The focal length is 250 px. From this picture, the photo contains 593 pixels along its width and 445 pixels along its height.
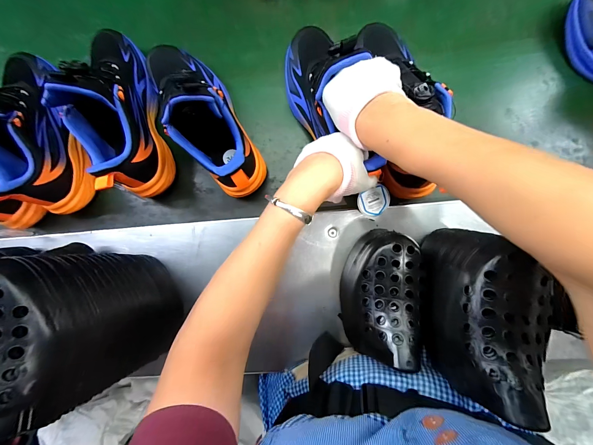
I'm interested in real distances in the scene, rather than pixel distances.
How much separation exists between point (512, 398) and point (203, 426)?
0.785 ft

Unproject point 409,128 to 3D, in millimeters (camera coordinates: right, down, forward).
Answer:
(101, -85, 229)

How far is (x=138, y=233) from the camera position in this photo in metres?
0.406

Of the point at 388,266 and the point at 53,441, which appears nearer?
the point at 388,266

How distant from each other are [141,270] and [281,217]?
23.2 centimetres

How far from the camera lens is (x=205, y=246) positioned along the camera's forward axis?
0.404 m

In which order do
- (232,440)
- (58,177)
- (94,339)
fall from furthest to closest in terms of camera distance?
(58,177) > (94,339) > (232,440)

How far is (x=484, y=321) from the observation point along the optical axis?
0.711ft

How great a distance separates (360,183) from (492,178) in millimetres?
125

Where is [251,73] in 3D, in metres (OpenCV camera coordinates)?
(-0.074, -0.248, 0.424)

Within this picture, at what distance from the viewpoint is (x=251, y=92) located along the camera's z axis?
0.424 m

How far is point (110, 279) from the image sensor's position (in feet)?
0.971

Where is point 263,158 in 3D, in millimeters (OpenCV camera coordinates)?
(-54, -107, 423)

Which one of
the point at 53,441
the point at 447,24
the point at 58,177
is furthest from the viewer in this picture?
the point at 53,441

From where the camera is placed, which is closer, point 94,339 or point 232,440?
point 232,440

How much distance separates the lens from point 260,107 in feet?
1.402

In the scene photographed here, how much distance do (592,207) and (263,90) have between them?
1.370ft

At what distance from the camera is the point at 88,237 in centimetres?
41.2

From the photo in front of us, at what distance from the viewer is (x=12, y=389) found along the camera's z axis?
0.668 ft

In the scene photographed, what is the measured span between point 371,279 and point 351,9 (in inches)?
17.47

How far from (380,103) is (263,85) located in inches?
9.89

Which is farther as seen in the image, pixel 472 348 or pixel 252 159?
pixel 252 159

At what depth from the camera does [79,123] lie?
0.335 metres
